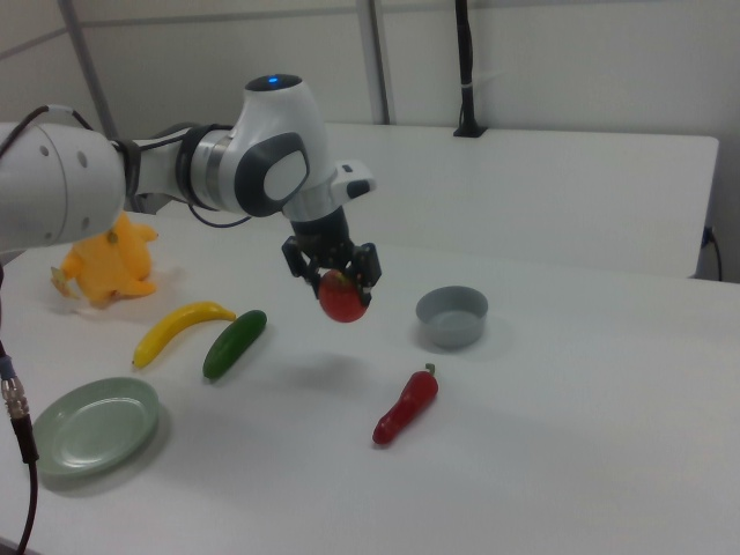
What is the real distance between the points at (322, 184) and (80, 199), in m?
0.34
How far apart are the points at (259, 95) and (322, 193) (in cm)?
14.8
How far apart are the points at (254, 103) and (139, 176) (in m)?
0.15
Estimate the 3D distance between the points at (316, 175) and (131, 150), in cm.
22.1
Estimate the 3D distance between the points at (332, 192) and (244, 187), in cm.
14.8
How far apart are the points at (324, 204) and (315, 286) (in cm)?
17.8
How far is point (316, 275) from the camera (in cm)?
104.2
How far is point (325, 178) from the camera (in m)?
0.89
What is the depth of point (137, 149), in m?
0.79
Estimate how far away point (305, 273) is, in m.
1.03
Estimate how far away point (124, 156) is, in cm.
76.8
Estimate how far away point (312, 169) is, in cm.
87.0
